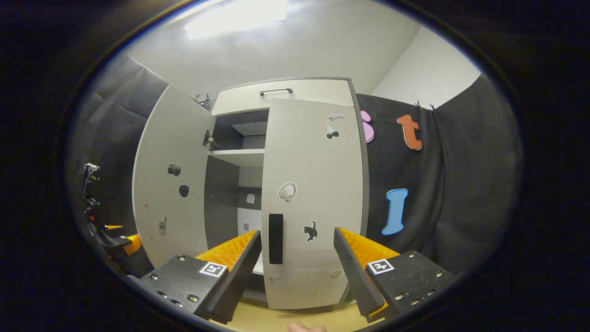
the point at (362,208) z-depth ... 13.7 inches
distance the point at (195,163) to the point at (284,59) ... 64.5 inches
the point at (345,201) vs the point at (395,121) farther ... the point at (395,121)
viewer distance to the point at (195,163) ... 14.8 inches
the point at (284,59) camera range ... 48.6 inches
